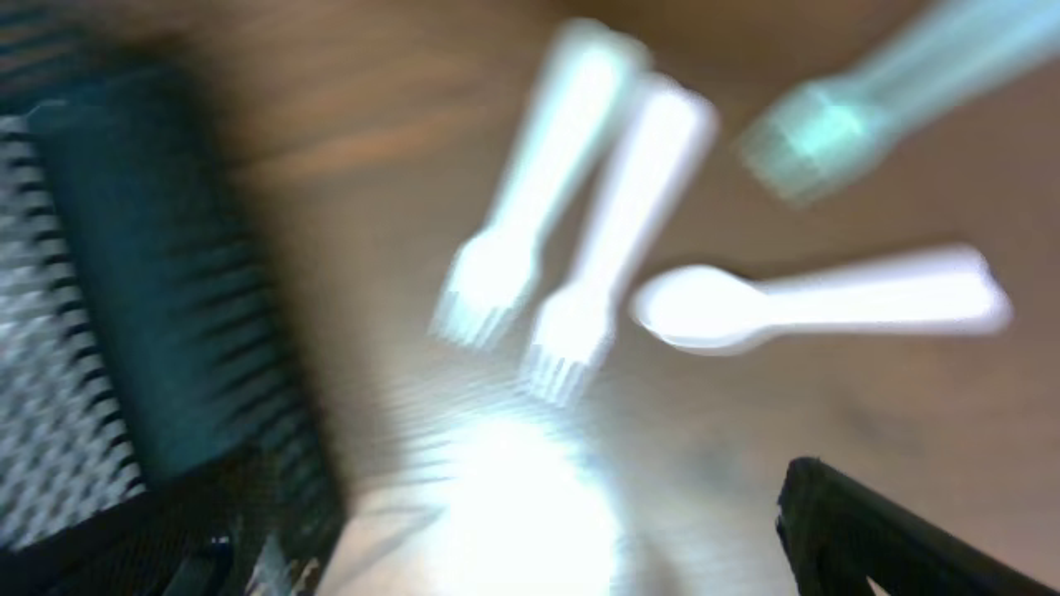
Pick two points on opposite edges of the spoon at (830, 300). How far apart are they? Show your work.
Physical size ~ 16.9 cm
Opposite edges: (633, 316), (1000, 287)
Size in the image = sqrt((1000 - 633)**2 + (316 - 287)**2) = 368 px
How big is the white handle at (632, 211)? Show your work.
Physical size ~ 10.0 cm
Opposite edges: (598, 289), (688, 90)
Size in the image = sqrt((688 - 598)**2 + (289 - 90)**2) = 218 px
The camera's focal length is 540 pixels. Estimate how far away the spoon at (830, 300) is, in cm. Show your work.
Distance from the camera = focal length * physical size / size in the image = 540 * 16.9 / 368 = 24.8 cm
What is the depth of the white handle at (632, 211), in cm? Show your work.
Distance from the camera = focal length * physical size / size in the image = 540 * 10.0 / 218 = 24.8 cm
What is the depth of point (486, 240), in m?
0.262
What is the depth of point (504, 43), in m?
0.246
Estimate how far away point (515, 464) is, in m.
0.282
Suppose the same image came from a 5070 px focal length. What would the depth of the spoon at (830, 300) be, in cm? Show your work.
Distance from the camera = focal length * physical size / size in the image = 5070 * 16.9 / 368 = 232.8 cm
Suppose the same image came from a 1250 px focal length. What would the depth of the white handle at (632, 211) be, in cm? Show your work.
Distance from the camera = focal length * physical size / size in the image = 1250 * 10.0 / 218 = 57.3 cm
